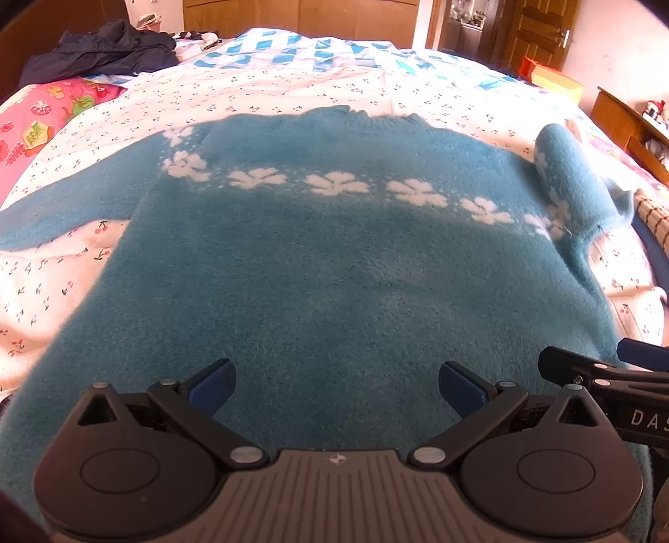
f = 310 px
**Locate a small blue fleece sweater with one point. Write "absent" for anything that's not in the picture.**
[326, 267]

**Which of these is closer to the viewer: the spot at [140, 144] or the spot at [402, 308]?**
the spot at [402, 308]

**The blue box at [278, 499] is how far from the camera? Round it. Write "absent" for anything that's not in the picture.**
absent

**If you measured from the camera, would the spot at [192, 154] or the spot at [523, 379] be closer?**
the spot at [523, 379]

